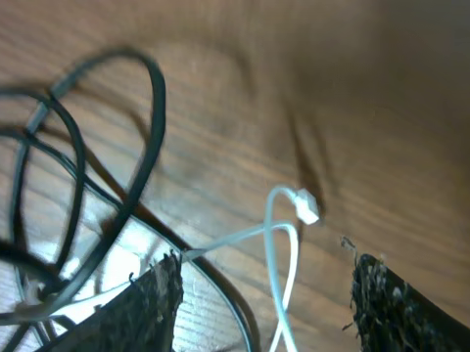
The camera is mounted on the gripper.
Distance from the fingertips to the plug: 3.9 inches.
